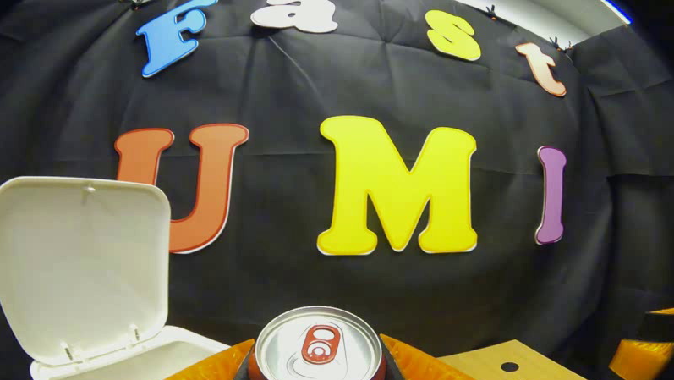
Camera distance of the pop can @ (319, 360)? Roughly is fine. Don't use digits. ninety-six millimetres
does point (454, 185) sit further than 1000 millimetres away from the lens
Answer yes or no. no
Camera-to-point (292, 130) range? Roughly is fine. Don't use digits. five hundred three millimetres
Now find how far the pop can @ (319, 360) is from point (340, 75). Roughly is fine. Don't use digits. five hundred eighty millimetres
Let me check the distance from point (548, 206) to point (473, 324). Roughly is fine. Don't use digits. three hundred ninety-six millimetres
Tell me how far into the scene point (548, 206) sits, measured from the camera. Roughly is fine. Don't use digits. five hundred fifty-four millimetres
Camera distance of point (473, 324)? Roughly is fine. Don't use digits. five hundred eleven millimetres
